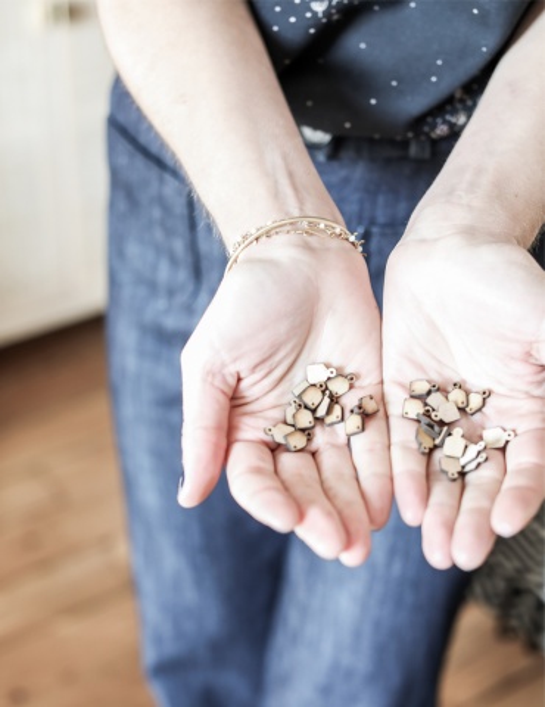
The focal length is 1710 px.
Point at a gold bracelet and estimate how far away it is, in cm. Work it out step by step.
Position in the image: (293, 229)
Edge pixels: (233, 243), (357, 233)
Apparent size = sqrt((357 - 233)**2 + (243 - 233)**2) = 124 px
Physical size ~ 6.0 cm
Distance from the camera = focal length * physical size / apparent size = 1710 * 6.0 / 124 = 82.7 cm
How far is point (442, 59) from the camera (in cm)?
85.7
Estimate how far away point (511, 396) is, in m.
0.81
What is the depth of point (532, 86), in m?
0.83
